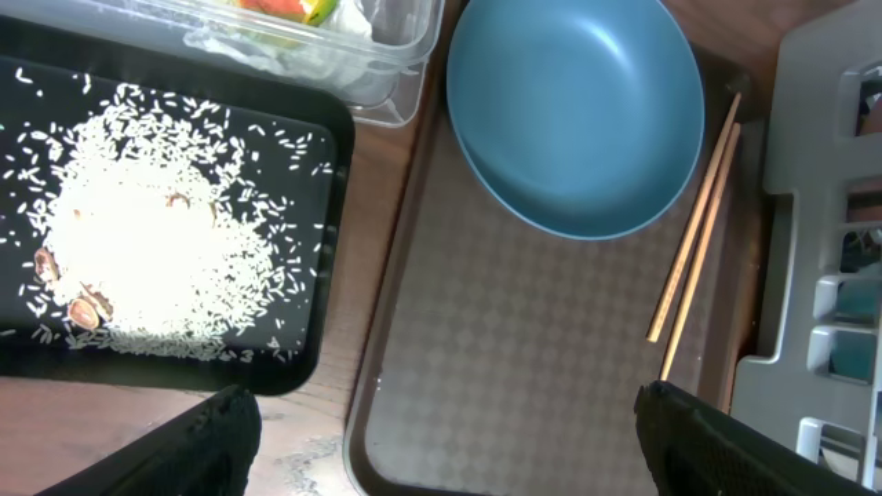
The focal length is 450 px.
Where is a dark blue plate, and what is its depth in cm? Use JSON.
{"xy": [576, 112], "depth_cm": 36.3}
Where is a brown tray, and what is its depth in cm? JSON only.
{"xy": [553, 360], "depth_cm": 35.0}
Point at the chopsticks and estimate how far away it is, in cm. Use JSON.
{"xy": [686, 236], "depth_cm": 38.4}
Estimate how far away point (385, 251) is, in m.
0.323
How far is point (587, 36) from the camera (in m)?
0.362
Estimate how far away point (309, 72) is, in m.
0.279
